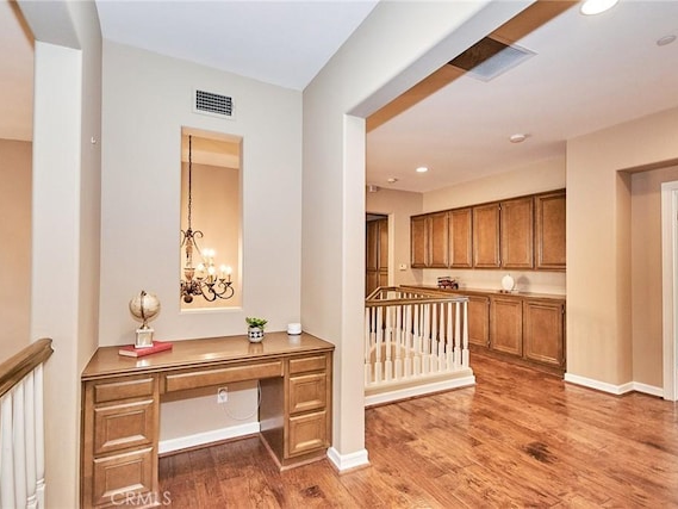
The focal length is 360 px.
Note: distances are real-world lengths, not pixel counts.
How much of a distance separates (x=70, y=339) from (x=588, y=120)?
4.51 m

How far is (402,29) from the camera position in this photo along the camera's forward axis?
1.84m

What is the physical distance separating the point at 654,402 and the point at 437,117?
3488mm

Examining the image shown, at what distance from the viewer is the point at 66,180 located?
1.67 meters

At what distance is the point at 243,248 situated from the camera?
2768 millimetres

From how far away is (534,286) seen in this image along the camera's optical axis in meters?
5.16

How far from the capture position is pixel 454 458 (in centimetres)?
248

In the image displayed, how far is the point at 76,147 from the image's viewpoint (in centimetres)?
169

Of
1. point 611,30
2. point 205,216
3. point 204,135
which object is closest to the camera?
point 611,30

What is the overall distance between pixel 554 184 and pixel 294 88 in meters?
3.79

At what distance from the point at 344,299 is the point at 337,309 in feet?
0.35

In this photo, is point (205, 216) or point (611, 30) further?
point (205, 216)

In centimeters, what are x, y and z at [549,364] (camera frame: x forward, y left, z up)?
(436, -257, -134)

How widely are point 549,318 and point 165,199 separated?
441cm

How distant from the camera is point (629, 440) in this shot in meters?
2.73

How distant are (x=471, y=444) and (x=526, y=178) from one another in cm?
398

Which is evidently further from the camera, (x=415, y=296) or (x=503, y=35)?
(x=415, y=296)

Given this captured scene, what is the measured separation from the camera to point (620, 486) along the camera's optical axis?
2.17m

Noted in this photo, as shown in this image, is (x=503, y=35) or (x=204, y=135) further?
(x=204, y=135)

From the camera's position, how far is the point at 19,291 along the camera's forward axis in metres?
3.69

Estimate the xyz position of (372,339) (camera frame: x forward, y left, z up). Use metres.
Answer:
(3.64, -0.34, -0.86)

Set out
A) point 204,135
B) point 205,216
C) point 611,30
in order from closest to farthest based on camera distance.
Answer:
point 611,30 < point 204,135 < point 205,216

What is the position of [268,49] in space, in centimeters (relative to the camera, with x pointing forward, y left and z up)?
(245, 48, 141)
